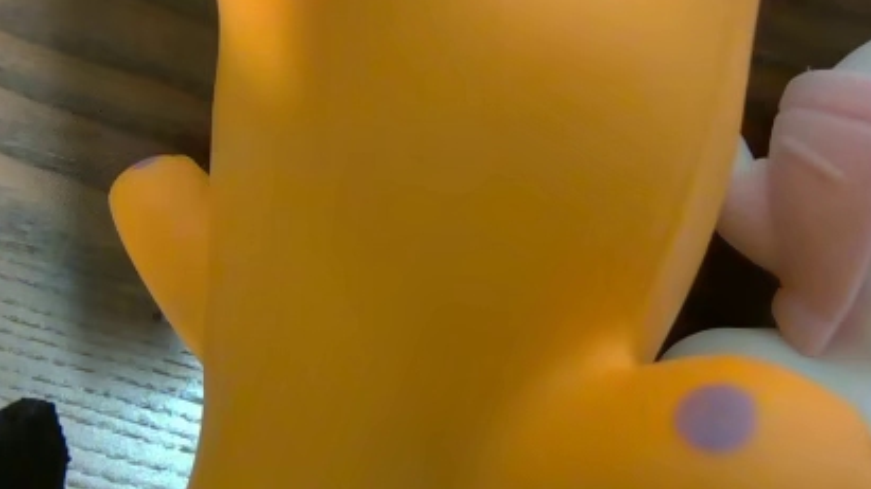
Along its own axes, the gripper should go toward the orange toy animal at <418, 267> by one centimetre to the right and three centimetres up.
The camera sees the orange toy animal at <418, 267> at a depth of seven centimetres.
